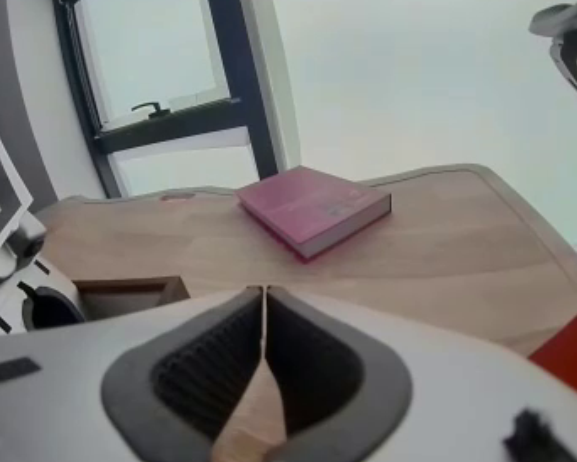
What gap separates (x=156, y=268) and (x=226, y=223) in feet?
0.467

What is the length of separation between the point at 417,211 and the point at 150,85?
108.8 cm

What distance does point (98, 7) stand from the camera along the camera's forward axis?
665mm

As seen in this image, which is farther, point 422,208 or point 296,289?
point 422,208

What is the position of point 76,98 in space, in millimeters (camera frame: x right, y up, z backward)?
(-1026, 579, -867)

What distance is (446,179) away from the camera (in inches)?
16.44

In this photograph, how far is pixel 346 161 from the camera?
2.909 feet

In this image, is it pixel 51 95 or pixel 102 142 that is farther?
pixel 102 142

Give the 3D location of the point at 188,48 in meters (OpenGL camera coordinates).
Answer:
(-0.379, 0.676, -0.745)

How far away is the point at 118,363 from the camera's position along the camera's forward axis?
0.057 metres

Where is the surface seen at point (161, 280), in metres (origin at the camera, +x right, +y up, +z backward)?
(-0.092, -0.040, -0.178)

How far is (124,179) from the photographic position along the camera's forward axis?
116.5cm

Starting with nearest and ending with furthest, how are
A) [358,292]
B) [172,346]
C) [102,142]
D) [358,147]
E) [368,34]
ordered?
[172,346], [358,292], [368,34], [358,147], [102,142]

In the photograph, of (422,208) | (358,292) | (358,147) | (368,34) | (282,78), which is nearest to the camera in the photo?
(358,292)

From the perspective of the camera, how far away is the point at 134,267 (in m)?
0.366

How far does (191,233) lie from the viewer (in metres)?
0.433

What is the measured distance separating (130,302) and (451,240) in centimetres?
33.9

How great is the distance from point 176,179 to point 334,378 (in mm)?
1159

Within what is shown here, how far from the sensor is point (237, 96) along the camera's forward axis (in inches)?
29.12

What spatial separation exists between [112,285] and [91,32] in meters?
1.346

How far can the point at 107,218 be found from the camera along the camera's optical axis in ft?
1.864

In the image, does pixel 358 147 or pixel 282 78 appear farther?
pixel 358 147

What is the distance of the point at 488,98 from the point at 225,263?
0.930 metres
